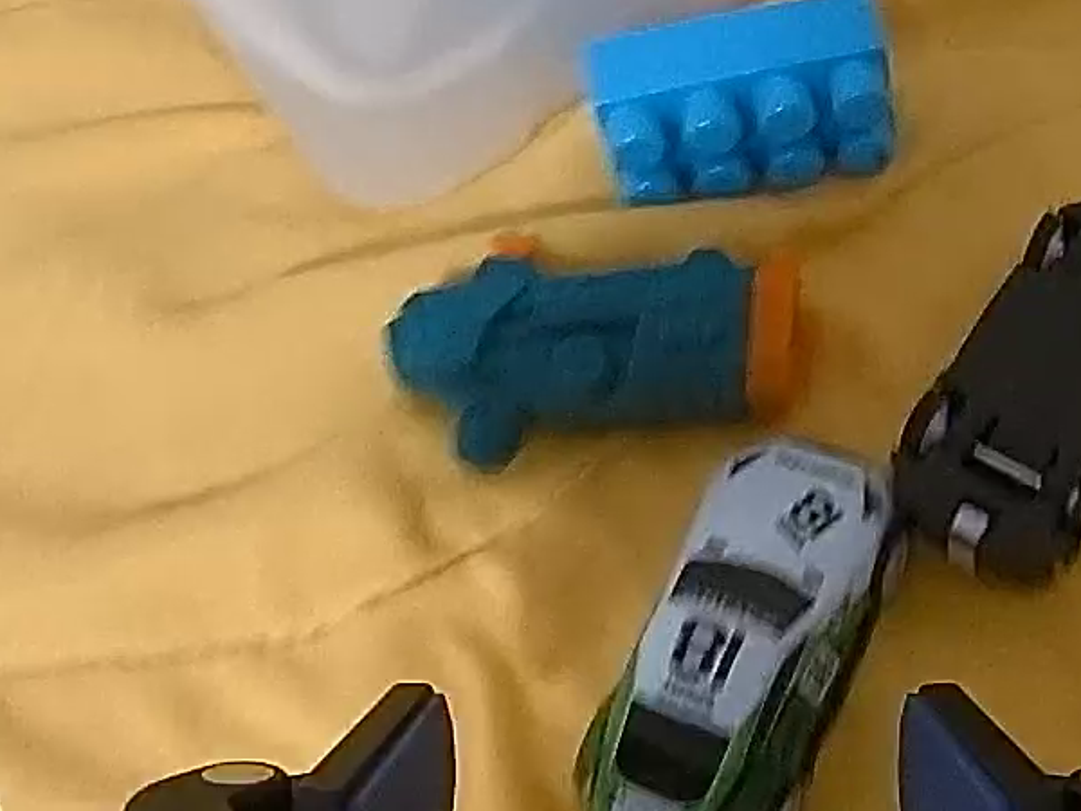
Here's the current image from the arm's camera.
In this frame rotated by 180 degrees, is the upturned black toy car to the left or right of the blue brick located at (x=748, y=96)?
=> Left
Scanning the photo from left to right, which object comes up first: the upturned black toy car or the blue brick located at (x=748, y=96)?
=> The blue brick
